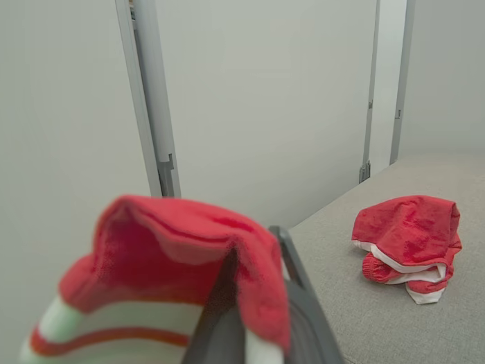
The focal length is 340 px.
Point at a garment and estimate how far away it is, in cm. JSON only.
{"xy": [407, 226], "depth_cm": 47.7}
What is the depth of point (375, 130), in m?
1.525
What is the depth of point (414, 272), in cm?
46.3
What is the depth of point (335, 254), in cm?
57.7
